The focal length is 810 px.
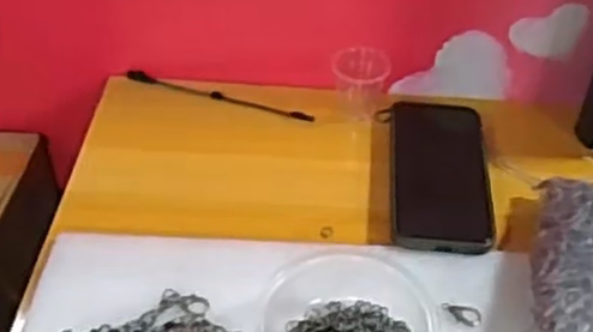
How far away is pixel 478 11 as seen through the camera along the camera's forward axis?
2.396 feet

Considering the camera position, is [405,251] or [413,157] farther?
[413,157]

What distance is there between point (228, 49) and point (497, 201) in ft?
0.968

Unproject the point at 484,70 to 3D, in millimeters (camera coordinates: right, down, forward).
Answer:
(174, -89, 736)

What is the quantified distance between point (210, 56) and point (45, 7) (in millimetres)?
154

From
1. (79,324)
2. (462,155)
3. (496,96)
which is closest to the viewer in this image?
(79,324)

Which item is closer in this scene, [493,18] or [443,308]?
[443,308]

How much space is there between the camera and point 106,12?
2.454 ft

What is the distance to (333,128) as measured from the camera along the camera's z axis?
747 mm

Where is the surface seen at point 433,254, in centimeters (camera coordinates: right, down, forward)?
(10.5, 6.8, 61.1)

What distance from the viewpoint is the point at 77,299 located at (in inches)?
22.80

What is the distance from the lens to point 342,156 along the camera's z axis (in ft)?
2.392

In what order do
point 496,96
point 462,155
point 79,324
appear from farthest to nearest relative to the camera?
point 496,96 > point 462,155 > point 79,324

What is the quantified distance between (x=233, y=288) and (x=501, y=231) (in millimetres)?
220

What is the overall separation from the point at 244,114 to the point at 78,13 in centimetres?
17.6

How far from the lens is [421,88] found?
751 millimetres

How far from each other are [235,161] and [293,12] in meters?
0.160

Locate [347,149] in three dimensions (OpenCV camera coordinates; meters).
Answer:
(0.047, -0.015, 0.736)

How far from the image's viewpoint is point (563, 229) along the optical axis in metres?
0.583

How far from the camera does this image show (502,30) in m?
0.729

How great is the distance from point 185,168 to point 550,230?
0.309 metres

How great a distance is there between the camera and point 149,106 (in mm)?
740

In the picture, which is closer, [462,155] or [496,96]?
[462,155]
